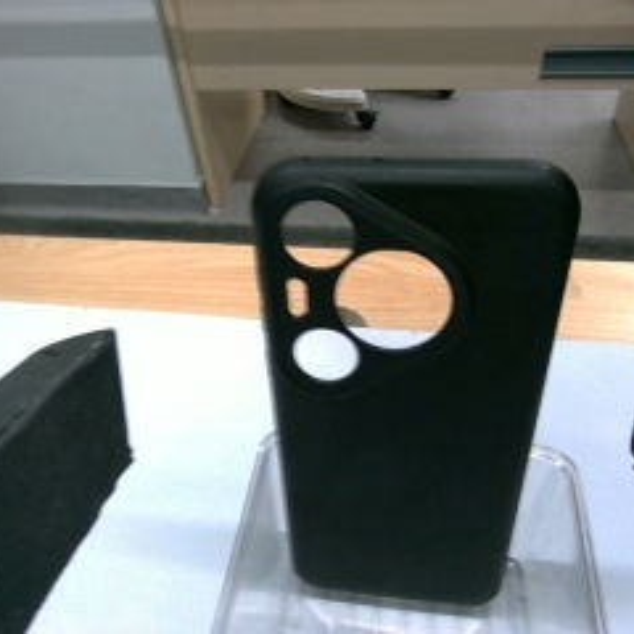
| grip width for the black phone case at pixel [405, 437] | 73 millimeters |
